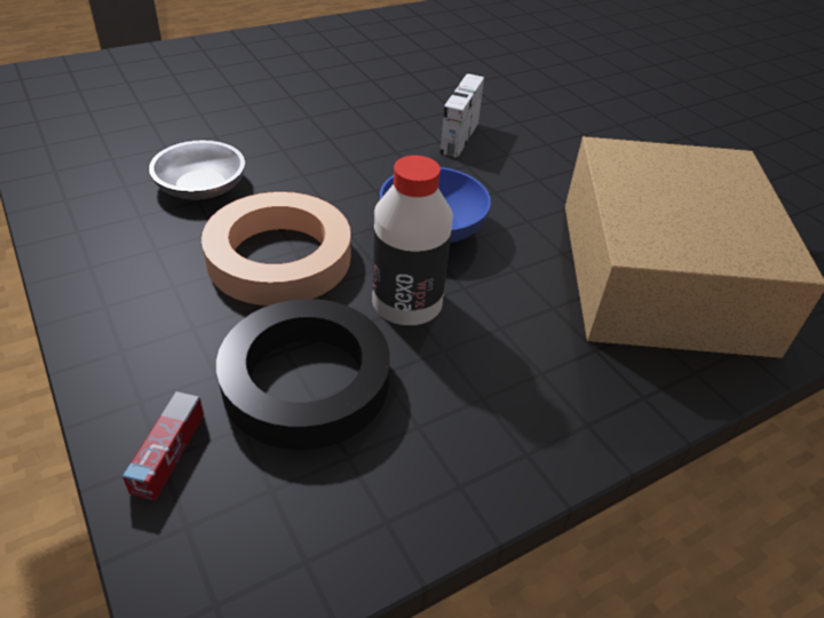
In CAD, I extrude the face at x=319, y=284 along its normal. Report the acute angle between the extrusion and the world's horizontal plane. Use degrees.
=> 0
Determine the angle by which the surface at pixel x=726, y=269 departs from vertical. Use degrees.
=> 89
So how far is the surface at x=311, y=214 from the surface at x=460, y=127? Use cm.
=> 18.8
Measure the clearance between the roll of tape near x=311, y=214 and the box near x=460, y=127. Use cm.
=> 16.2
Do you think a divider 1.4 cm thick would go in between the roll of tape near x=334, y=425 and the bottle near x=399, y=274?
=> yes
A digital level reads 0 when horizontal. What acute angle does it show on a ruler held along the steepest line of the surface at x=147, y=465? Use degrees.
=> 0
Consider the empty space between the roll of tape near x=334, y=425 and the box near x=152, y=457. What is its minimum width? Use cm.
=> 1.3
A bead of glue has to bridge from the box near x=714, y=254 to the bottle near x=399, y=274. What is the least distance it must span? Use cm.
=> 10.9
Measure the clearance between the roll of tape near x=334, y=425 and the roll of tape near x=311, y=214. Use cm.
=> 2.1
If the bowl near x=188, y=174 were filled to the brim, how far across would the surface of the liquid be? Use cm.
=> 7.5
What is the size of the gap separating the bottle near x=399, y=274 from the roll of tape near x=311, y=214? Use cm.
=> 2.9
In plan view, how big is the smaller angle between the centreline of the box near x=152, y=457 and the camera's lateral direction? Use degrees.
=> 77
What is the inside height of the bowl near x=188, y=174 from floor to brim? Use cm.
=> 1.9
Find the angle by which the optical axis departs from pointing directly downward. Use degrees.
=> 47
